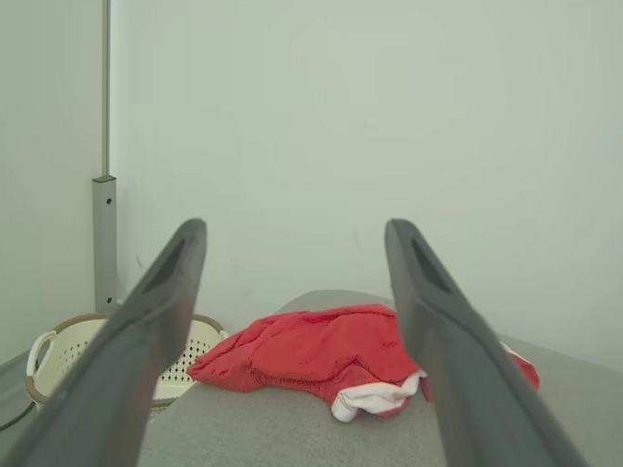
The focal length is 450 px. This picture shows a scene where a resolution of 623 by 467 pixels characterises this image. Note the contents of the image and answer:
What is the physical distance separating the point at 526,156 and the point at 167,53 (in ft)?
1.962

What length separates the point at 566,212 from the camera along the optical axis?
60.1cm

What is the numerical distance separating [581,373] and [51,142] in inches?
31.62

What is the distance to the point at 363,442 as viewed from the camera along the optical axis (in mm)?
350

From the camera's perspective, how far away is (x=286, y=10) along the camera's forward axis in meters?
0.669

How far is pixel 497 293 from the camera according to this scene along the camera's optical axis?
2.150ft

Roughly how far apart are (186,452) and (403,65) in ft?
1.803

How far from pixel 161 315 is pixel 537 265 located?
25.39 inches

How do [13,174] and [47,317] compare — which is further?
[47,317]

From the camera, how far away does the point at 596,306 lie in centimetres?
61.2

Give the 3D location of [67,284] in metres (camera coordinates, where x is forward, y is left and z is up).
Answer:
(0.820, 0.461, -0.097)

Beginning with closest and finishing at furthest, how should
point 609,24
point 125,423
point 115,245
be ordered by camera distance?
point 125,423 < point 609,24 < point 115,245

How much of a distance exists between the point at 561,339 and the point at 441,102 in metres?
0.369

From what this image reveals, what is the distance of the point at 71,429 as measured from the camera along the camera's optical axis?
58 mm

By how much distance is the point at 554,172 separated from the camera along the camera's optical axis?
0.596 metres

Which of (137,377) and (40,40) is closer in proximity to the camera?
(137,377)

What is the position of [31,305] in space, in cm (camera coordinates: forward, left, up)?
(75.3, 48.9, -12.5)

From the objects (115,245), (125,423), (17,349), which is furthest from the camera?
(115,245)

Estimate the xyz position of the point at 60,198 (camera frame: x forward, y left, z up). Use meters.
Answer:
(0.755, 0.440, 0.061)

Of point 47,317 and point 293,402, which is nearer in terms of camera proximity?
point 293,402

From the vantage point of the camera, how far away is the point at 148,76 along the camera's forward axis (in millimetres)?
781

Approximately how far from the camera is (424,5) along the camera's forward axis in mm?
605

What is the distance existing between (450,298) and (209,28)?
754mm
